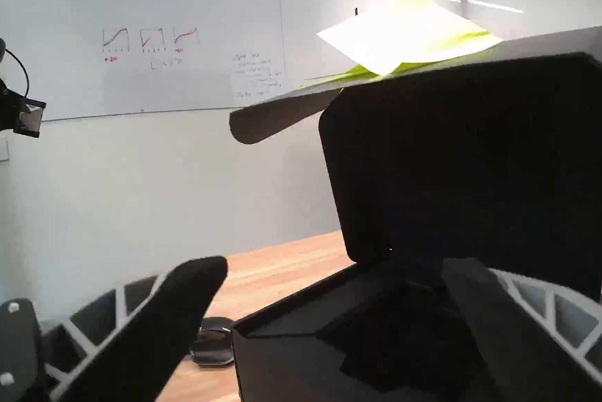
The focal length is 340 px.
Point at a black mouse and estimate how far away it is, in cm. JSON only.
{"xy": [212, 339], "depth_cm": 43.6}
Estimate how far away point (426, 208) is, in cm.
33.9
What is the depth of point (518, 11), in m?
2.532
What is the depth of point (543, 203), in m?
0.252
